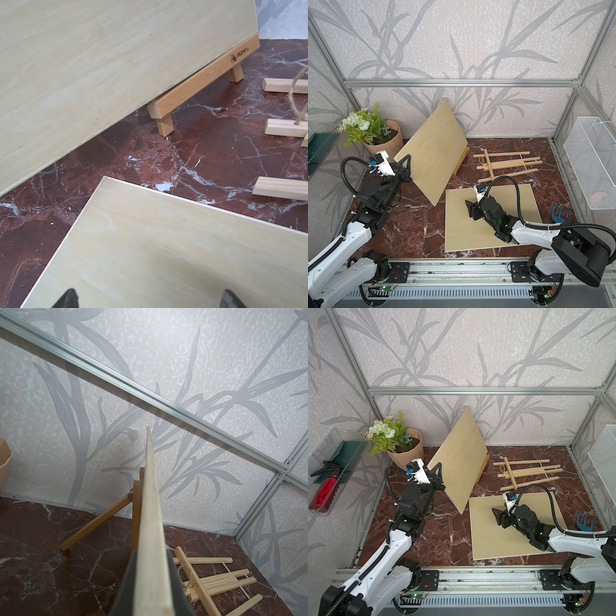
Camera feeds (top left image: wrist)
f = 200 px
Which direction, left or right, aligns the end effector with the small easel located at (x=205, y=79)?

right

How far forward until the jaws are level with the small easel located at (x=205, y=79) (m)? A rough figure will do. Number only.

0.23

